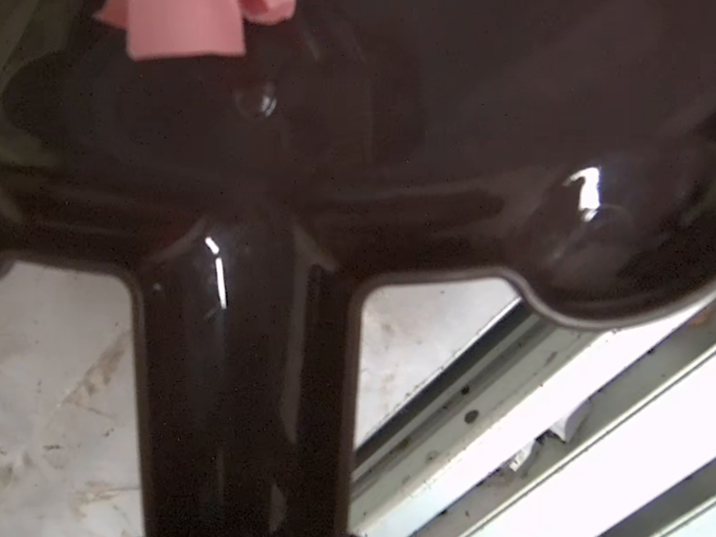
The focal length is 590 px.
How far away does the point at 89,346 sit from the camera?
0.451 feet

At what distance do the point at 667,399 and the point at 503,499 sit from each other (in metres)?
0.04

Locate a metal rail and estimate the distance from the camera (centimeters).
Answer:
(685,416), 14.8 centimeters

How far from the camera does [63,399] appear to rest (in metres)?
0.14

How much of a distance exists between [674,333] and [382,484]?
7.3 cm

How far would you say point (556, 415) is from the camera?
14.9 centimetres

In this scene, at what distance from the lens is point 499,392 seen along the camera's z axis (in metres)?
0.15

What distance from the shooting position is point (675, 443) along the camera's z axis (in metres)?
0.15

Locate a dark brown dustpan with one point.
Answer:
[502, 49]

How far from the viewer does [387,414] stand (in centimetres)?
14.8

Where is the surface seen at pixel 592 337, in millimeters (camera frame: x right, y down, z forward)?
(48, 14, 142)

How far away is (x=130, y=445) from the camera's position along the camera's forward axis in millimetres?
149

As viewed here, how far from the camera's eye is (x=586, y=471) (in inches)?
6.06

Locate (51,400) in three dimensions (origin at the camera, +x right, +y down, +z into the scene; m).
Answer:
(-0.080, 0.032, 0.144)
